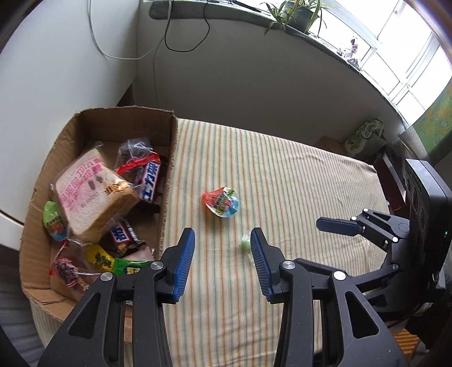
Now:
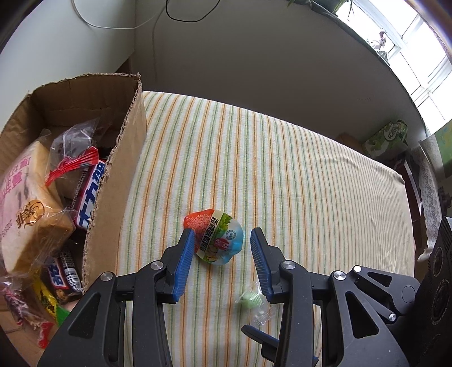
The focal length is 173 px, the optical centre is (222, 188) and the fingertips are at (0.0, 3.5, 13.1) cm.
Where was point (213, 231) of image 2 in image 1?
[223, 197]
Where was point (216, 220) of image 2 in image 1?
[223, 191]
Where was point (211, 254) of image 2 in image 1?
[220, 209]
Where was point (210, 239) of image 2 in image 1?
[221, 200]
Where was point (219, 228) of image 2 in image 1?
[226, 195]
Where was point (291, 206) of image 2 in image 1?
[268, 187]
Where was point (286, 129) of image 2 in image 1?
[262, 139]
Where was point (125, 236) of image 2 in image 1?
[167, 208]
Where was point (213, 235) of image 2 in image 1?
[223, 199]
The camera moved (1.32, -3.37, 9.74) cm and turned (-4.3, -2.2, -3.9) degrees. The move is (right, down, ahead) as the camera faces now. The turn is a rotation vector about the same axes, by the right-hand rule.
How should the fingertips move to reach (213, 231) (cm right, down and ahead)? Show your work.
Match in image 1: (223, 197)
Lens distortion: small
Corrected for the turn = (223, 197) rotated by (4.3, 2.2, 3.9) degrees = (229, 184)
Parallax in y = 184 - 231 = -47 px
Pixels from centre = 184 - 188 = -4 px
Depth = (focal length × move down - pixels from centre × move ahead) / parallax = (173 × (-3.37) - (-4) × 9.74) / (-47) = (-583.01 - (-38.96)) / (-47) = -544.05 / (-47) = 11.6 cm
Right of the camera = (x - centre x) × depth / focal length = (213 - 222) × 11.6 / 173 = -0.6 cm
Down from the camera = (y - centre y) × depth / focal length = (231 - 188) × 11.6 / 173 = 2.9 cm
Offset = (right, down, depth) - fingertips = (-0.6, 2.9, 11.6) - (0.0, 3.5, 13.1) = (-0.6, -0.6, -1.5) cm
Between the fingers? yes
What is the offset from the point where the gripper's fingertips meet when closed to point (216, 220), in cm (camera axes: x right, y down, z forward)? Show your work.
Match in image 1: (223, 191)
Lens distortion: small
Corrected for the turn = (223, 191) rotated by (4.3, 2.2, 3.9) degrees = (230, 178)
Parallax in y = 178 - 220 = -42 px
Pixels from centre = 178 - 188 = -10 px
Depth = (focal length × move down - pixels from centre × move ahead) / parallax = (173 × (-3.37) - (-10) × 9.74) / (-42) = (-583.01 - (-97.4)) / (-42) = -485.61 / (-42) = 11.6 cm
Right of the camera = (x - centre x) × depth / focal length = (216 - 222) × 11.6 / 173 = -0.4 cm
Down from the camera = (y - centre y) × depth / focal length = (220 - 188) × 11.6 / 173 = 2.1 cm
Offset = (right, down, depth) - fingertips = (-0.4, 2.1, 11.6) - (0.0, 3.5, 13.1) = (-0.4, -1.4, -1.5) cm
Between the fingers? maybe
